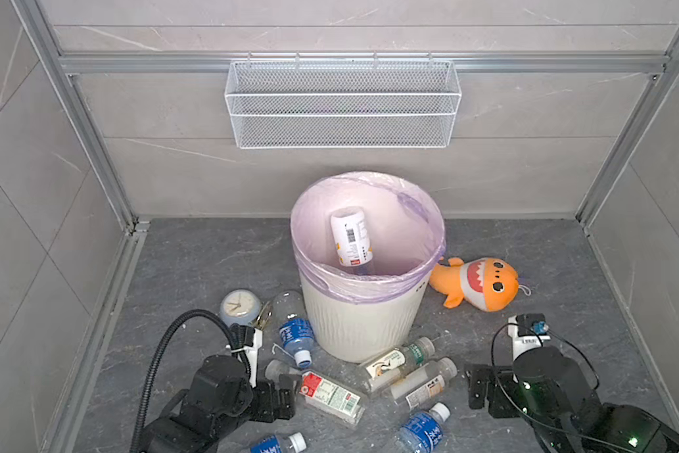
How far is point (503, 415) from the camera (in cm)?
66.3
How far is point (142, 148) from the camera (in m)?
1.100
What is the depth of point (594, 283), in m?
1.110
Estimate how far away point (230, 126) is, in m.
0.916
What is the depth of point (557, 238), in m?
1.195
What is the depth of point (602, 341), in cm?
101.1
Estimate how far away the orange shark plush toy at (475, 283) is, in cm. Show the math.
Opposite edges: (475, 257), (475, 309)
Real size ≈ 11.2 cm
Size in pixels = 309 - 257 = 52 px
Focal length ≈ 480 px
Depth = focal length * real size / size in pixels = 480 * 11.2 / 52 = 103.4 cm
